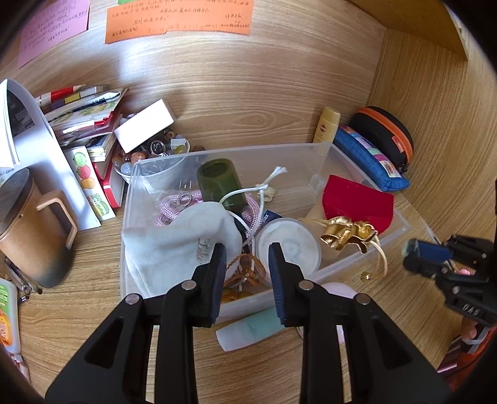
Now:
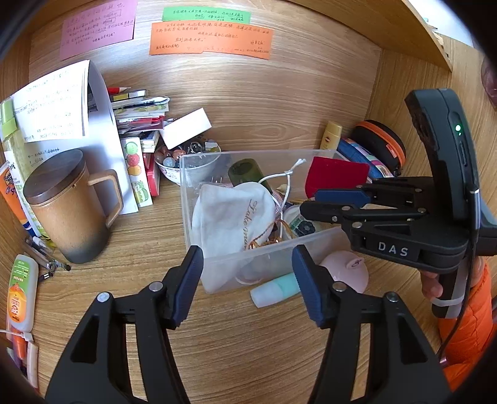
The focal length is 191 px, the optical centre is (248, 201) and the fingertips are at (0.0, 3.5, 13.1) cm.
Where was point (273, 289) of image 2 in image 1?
[243, 332]
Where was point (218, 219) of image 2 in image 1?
[160, 261]
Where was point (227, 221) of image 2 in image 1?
[173, 261]
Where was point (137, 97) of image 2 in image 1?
[89, 95]
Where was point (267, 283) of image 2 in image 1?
[237, 323]
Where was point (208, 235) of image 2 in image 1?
[152, 278]
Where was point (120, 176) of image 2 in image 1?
[73, 192]
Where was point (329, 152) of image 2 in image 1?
[323, 146]
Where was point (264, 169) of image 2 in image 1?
[243, 168]
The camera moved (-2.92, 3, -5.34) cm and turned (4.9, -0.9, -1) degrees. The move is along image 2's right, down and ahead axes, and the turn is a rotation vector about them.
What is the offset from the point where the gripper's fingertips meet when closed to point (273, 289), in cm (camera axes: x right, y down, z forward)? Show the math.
Match in image 1: (243, 332)
Lens distortion: too large to triangulate
Estimated depth: about 17.3 cm
Right of the camera: about 2.4 cm
Down from the camera: about 8.7 cm
From the fingertips = (right, down, depth) - fingertips = (2.4, 8.7, 17.3) - (0.0, 3.5, 13.1) = (2.4, 5.2, 4.2) cm
Between the fingers? no
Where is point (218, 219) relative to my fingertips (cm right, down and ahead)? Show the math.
Match in image 1: (160, 261)
Lens distortion: too large to triangulate
Estimated depth: about 15.1 cm
Right of the camera = (x - centre x) * depth / focal length = (218 - 248) * 15.1 / 191 = -2.4 cm
Down from the camera = (y - centre y) * depth / focal length = (219 - 201) * 15.1 / 191 = 1.4 cm
From the fingertips = (right, down, depth) - fingertips = (-2.4, 1.4, 15.1) - (0.0, 3.5, 13.1) = (-2.4, -2.1, 2.0) cm
Between the fingers? no
